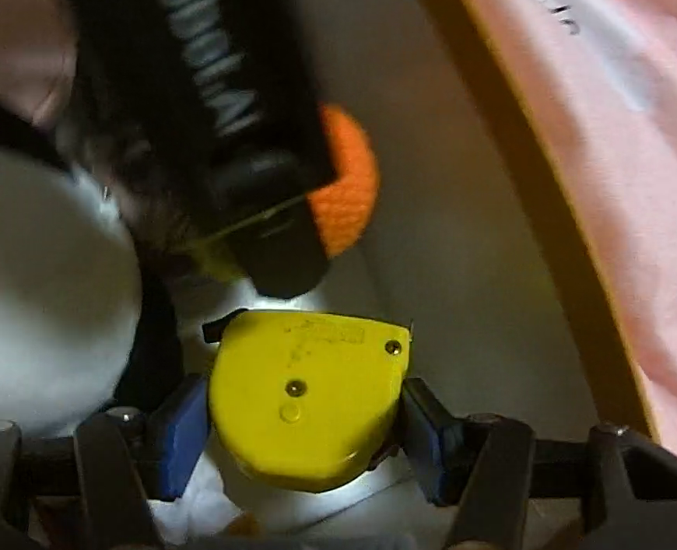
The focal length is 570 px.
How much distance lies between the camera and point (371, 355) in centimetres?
13.7

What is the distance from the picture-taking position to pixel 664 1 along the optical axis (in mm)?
316

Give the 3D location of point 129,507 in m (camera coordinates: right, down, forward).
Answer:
(-0.026, 0.030, 0.066)

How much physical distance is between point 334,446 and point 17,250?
0.278 ft

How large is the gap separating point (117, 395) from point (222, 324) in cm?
3.5

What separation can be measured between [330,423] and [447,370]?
0.252ft

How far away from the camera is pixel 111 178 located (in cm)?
18.0

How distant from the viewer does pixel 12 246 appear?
0.119 m

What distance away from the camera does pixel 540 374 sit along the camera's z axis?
0.152 m

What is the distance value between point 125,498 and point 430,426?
61mm

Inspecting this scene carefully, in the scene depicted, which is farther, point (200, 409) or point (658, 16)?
point (658, 16)

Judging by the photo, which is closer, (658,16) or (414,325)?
(414,325)

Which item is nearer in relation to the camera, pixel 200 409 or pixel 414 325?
pixel 200 409

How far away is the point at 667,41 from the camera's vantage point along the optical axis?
0.319 meters

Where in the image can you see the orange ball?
(348, 187)

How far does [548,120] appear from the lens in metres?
0.254

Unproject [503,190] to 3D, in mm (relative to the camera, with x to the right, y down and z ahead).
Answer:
(42, -21, 143)

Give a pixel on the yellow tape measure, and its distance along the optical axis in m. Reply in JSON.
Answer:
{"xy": [309, 397], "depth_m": 0.131}

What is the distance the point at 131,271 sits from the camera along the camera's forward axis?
0.473 feet
